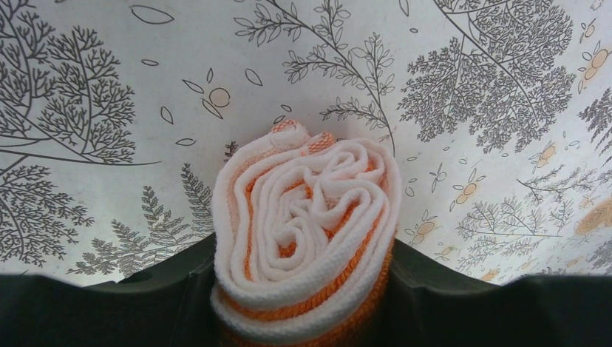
### Tell me the distance from the viewpoint to pixel (148, 194). [mm] Answer in JSON.
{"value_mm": 127}

### Report the depth value at pixel (32, 18). [mm] Answer in JSON.
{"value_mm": 86}

### Next: pixel (205, 322) or pixel (527, 93), which is closer to the camera? Answer in JSON.
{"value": "pixel (205, 322)"}

